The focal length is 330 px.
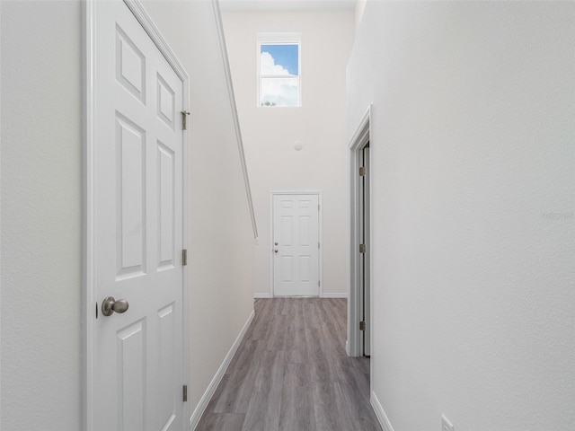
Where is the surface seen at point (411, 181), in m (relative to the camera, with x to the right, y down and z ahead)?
(0.57, -0.15, 1.50)

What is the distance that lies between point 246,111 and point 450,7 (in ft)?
17.7

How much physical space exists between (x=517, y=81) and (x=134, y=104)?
125 cm

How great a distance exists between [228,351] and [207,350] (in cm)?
68

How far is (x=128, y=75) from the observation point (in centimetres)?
125

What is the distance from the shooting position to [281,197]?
611 cm

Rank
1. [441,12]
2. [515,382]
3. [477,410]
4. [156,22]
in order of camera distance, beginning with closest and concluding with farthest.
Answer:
[515,382] < [477,410] < [441,12] < [156,22]

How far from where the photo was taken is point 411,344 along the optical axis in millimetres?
1491

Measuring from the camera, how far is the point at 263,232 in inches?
241

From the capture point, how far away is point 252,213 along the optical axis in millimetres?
4117

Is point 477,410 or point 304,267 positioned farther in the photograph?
point 304,267

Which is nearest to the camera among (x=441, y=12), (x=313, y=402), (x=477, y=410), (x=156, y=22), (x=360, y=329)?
(x=477, y=410)

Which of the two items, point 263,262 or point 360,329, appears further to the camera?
point 263,262

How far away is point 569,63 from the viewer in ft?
2.14

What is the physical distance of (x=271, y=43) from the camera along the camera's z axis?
21.0 ft

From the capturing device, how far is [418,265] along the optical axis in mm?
1425

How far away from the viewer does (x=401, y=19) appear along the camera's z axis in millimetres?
1655

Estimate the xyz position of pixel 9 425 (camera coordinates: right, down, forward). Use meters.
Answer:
(-0.60, 0.45, 0.71)

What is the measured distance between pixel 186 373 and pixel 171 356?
240mm

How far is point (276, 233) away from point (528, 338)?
541 centimetres

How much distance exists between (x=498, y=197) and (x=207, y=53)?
7.00 ft

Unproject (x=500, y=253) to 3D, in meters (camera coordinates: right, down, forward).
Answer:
(0.55, 0.10, 0.85)

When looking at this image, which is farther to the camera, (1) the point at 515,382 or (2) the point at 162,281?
(2) the point at 162,281
